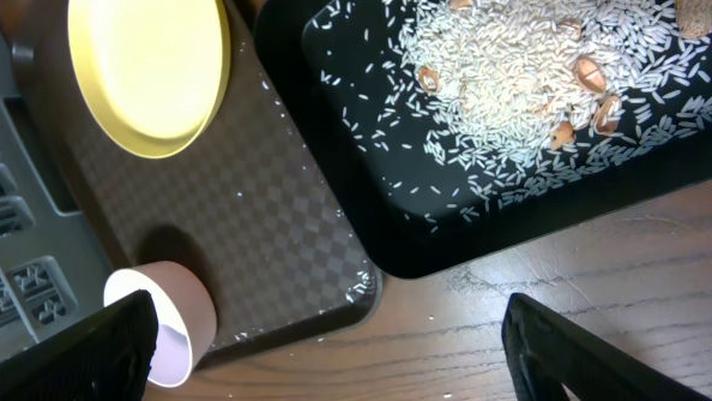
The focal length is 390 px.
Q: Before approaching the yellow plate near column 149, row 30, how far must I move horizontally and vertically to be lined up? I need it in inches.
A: left: 5.9, up: 2.1
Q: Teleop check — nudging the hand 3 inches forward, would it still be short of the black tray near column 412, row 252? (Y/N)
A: Y
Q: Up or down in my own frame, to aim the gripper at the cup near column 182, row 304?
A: down
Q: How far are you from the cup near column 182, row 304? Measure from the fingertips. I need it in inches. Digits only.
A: 11.0
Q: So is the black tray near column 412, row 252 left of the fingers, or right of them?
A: right
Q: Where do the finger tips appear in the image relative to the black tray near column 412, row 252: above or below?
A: below
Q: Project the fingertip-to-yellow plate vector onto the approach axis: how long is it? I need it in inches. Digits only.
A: 10.9
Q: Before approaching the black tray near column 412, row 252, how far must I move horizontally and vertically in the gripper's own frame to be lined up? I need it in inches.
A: right: 2.2, down: 2.9
